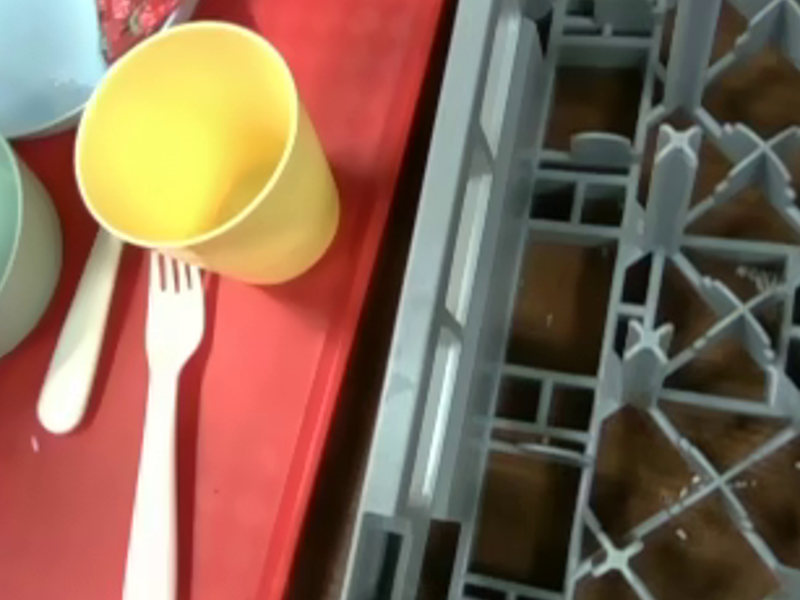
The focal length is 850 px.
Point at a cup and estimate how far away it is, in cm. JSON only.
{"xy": [199, 152], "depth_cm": 31.4}
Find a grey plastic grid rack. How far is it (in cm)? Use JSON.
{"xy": [621, 196], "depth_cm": 29.2}
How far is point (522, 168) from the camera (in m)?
0.285
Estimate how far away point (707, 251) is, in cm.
27.8
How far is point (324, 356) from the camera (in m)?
0.323
